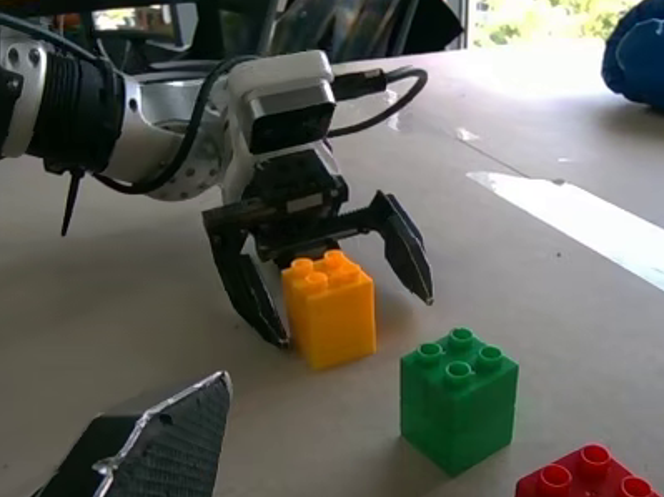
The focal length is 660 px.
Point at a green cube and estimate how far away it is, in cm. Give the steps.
Position in the image: (458, 379)
Edges: (401, 401), (515, 401)
Span in the image = 515 - 401 = 114 px
True span ≈ 4.1 cm
Distance = focal length * true span / span in the image = 660 * 4.1 / 114 = 23.7 cm
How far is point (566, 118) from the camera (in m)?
0.598
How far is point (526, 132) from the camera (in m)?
0.565
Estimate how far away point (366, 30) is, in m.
1.041
